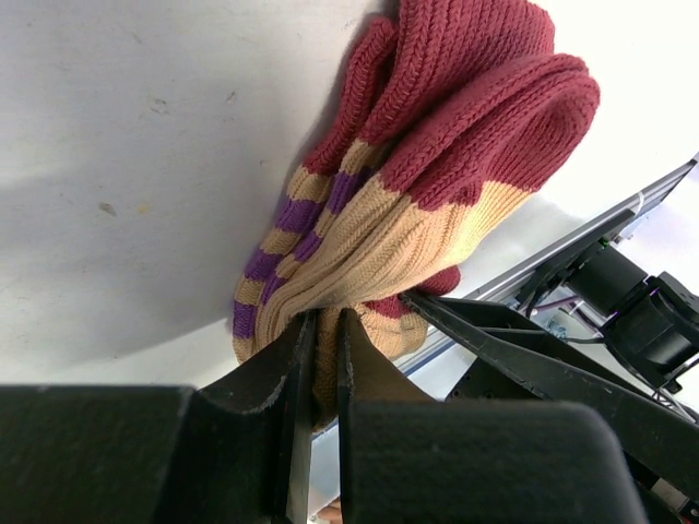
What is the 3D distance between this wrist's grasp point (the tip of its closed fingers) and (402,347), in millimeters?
34

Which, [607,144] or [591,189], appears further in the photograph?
[591,189]

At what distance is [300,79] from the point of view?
3.70 inches

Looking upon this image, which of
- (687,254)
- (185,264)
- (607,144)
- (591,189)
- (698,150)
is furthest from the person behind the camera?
(687,254)

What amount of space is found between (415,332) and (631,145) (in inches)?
10.33

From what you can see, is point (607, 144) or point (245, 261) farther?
point (607, 144)

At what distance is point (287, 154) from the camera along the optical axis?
108mm

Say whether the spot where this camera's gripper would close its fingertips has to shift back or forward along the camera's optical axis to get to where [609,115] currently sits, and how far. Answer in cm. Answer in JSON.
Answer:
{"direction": "forward", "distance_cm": 8.8}

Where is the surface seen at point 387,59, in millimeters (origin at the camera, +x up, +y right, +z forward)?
(44, 8, 92)

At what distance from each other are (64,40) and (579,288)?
0.485 m

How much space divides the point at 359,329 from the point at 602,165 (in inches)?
10.58

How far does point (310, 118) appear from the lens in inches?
4.09

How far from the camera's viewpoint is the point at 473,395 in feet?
0.690

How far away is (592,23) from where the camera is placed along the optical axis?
6.06 inches

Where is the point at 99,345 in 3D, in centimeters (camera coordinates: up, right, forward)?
(-2.2, -6.7, 11.5)

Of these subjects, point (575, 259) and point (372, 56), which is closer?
point (372, 56)

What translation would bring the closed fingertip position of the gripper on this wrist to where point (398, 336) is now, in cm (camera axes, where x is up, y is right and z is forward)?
(-0.9, 2.5, 1.1)

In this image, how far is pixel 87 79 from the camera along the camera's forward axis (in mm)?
69

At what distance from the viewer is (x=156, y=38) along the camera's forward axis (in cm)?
7.1

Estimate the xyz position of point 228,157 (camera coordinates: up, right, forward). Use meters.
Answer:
(0.024, -0.027, 0.097)

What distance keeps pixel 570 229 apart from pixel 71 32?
41.3cm

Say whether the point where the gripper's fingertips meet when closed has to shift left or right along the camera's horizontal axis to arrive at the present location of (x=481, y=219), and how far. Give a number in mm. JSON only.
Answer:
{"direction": "right", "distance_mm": 47}

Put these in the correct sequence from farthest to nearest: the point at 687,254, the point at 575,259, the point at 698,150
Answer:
1. the point at 687,254
2. the point at 698,150
3. the point at 575,259

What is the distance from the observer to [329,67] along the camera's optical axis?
3.77 inches

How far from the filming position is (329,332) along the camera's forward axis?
0.124 m

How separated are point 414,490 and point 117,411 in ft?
0.076

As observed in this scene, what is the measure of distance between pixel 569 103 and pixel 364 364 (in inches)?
3.14
